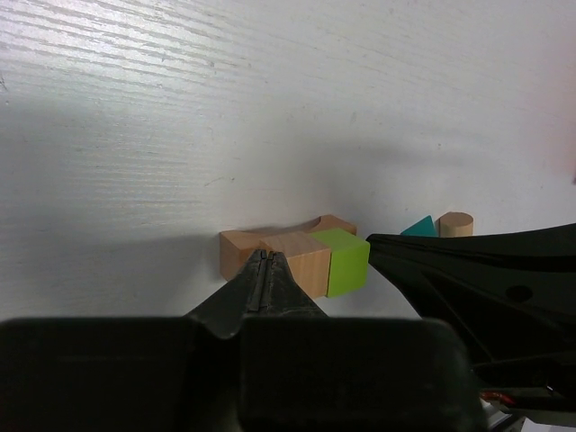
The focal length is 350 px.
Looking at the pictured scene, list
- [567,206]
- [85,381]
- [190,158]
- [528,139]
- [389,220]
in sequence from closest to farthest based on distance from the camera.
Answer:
[85,381]
[190,158]
[389,220]
[528,139]
[567,206]

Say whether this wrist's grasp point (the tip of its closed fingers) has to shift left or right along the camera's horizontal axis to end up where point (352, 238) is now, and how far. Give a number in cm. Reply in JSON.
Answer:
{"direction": "right", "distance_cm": 4.2}

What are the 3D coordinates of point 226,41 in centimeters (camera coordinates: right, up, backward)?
(-2.5, 8.0, -15.8)

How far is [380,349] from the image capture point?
0.103ft

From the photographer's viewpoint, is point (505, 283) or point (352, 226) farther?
point (352, 226)

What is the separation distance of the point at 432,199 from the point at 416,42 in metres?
0.116

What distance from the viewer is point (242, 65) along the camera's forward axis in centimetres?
16.5

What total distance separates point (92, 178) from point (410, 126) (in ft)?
0.641

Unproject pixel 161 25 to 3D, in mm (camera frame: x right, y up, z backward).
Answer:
(-49, 79, -143)

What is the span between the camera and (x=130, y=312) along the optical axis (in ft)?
0.566

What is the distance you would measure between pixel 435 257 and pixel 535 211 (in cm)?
30.5

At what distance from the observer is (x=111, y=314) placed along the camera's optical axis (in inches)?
6.59

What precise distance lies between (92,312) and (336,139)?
6.17 inches

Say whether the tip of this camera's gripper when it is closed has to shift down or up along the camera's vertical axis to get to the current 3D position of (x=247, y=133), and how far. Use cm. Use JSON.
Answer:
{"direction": "up", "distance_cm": 6.0}

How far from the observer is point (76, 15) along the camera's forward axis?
0.127 meters

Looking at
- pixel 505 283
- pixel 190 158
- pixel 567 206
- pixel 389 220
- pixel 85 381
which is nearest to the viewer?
pixel 85 381

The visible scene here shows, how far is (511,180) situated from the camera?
33.4 cm

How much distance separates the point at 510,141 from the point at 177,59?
0.976ft

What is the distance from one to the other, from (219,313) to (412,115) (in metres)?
0.206

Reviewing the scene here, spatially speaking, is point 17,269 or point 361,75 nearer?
point 17,269

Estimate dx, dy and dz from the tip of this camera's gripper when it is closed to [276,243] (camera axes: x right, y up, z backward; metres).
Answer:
(0.003, 0.005, -0.018)

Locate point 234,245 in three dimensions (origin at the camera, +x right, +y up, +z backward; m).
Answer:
(-0.023, -0.012, -0.171)

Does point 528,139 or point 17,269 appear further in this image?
point 528,139

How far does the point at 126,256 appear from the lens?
16.3 centimetres

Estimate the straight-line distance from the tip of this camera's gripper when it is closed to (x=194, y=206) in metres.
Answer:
0.050

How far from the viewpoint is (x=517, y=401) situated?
0.152 meters

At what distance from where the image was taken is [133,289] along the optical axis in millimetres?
170
